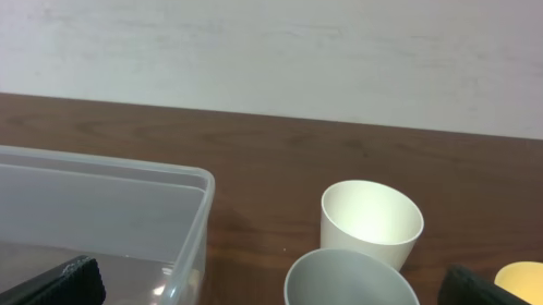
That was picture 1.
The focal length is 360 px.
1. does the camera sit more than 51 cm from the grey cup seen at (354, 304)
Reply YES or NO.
NO
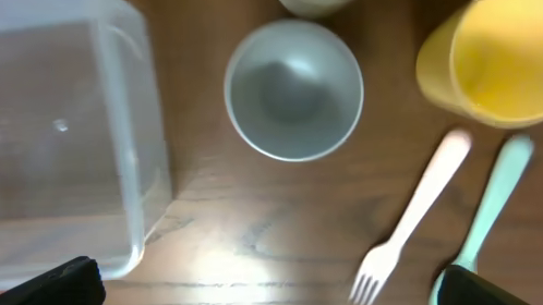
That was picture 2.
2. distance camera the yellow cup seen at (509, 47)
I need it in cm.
23.7 cm
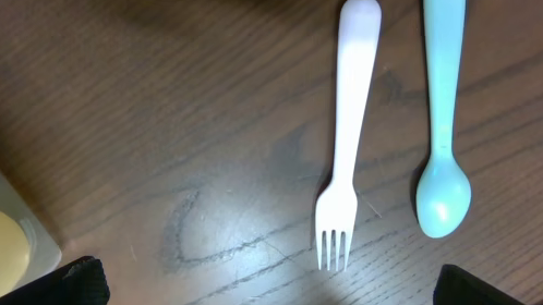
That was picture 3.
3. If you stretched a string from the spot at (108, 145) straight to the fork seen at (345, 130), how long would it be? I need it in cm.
14.0 cm
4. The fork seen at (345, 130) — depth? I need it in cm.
20.4 cm
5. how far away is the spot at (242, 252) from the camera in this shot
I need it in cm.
23.0 cm
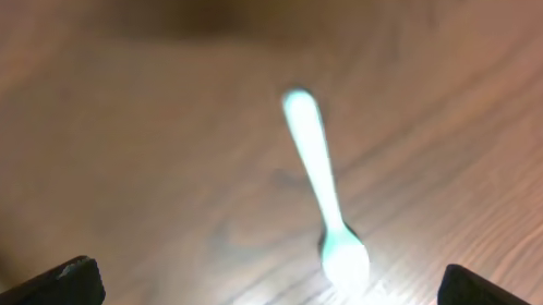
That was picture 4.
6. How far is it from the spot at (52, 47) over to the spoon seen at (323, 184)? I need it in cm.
22.5 cm
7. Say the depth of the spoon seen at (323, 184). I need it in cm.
26.3 cm
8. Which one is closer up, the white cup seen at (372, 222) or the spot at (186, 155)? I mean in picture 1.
the white cup seen at (372, 222)
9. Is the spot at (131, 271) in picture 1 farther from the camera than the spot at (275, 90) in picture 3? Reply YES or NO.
YES
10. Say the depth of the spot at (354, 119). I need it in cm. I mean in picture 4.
26.3 cm
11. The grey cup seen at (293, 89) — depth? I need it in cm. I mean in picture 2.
27.6 cm
